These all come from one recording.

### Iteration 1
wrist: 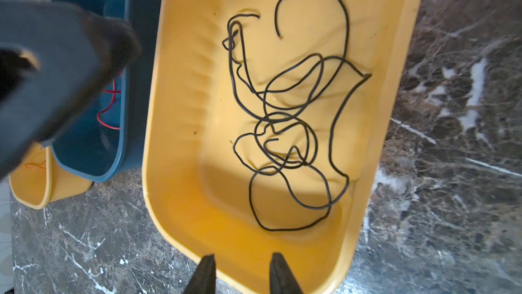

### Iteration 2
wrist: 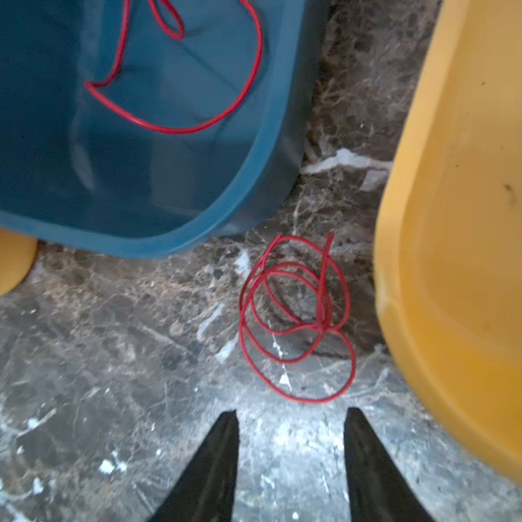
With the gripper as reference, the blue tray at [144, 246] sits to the left.
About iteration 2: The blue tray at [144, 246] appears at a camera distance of 8.7 cm.
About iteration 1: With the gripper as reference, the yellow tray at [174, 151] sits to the left.
